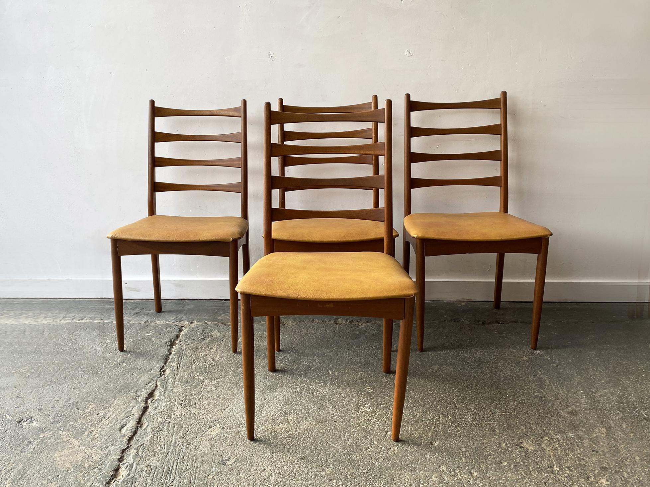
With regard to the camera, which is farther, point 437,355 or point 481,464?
point 437,355

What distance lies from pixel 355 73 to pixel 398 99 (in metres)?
0.24

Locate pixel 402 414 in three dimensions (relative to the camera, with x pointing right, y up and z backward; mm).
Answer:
(208, -463, -1281)

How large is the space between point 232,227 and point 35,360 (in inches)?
34.8

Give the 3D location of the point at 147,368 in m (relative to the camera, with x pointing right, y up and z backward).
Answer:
(-0.64, -0.45, -1.71)

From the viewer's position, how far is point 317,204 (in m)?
2.40

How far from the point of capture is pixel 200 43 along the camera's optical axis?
7.39ft

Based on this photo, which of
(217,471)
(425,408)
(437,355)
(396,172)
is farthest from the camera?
(396,172)

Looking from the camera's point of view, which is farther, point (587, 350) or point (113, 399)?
point (587, 350)

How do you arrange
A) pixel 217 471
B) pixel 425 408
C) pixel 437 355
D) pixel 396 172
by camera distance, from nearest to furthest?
pixel 217 471 → pixel 425 408 → pixel 437 355 → pixel 396 172

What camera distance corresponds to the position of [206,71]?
2.28 meters

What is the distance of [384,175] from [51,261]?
1916mm

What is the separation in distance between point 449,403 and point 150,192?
154 cm

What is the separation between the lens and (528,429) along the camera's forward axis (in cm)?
133

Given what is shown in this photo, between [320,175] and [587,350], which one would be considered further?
[320,175]

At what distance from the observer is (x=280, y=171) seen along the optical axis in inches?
82.5

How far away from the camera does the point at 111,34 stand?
7.39ft

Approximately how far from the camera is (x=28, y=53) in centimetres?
228

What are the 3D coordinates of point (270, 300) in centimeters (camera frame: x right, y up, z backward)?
(-14, -15, -123)

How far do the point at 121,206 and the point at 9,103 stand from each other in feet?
2.38

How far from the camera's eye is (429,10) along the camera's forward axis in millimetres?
2195

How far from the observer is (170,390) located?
1553mm

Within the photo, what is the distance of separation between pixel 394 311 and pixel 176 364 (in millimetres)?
936
